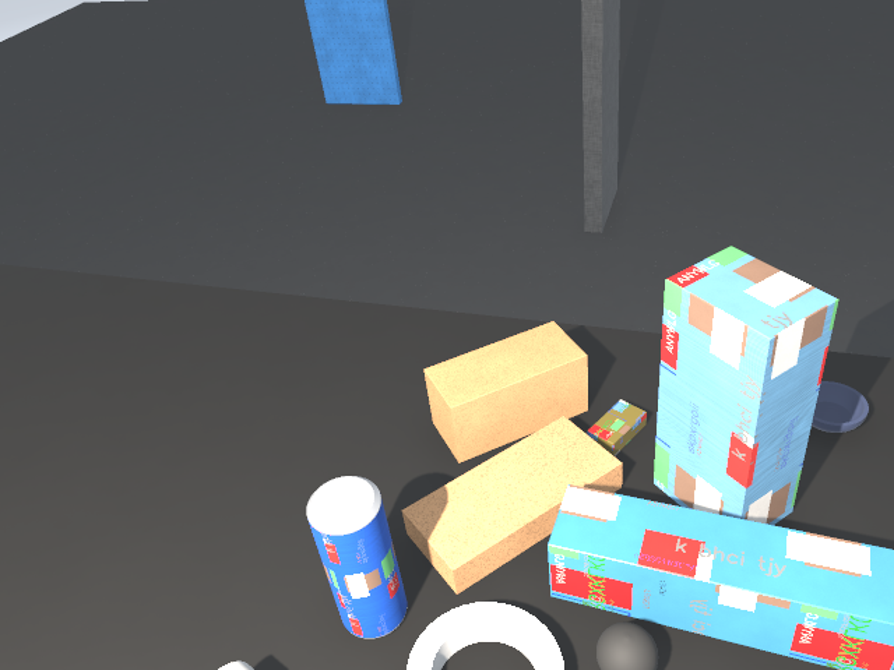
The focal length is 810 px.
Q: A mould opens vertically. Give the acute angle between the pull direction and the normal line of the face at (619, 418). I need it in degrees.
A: 0°
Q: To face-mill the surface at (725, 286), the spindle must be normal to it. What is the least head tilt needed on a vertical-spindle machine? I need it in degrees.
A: 0°
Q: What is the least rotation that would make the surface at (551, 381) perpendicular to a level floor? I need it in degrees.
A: 0°
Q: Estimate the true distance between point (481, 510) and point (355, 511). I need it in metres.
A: 0.15 m
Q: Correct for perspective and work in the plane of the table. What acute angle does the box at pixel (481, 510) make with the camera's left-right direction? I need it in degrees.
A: 34°
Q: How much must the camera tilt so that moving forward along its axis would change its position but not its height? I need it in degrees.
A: 37°
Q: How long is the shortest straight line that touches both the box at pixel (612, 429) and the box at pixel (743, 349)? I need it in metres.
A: 0.05 m
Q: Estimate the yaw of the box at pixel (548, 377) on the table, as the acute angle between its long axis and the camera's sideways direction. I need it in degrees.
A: 24°
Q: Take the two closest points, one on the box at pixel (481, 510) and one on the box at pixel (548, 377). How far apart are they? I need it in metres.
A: 0.02 m
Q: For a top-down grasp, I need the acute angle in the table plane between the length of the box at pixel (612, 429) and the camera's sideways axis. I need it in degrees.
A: 46°
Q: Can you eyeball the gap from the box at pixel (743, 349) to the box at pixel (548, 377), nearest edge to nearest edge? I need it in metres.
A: 0.11 m
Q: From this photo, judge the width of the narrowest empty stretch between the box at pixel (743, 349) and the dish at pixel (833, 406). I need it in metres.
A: 0.08 m
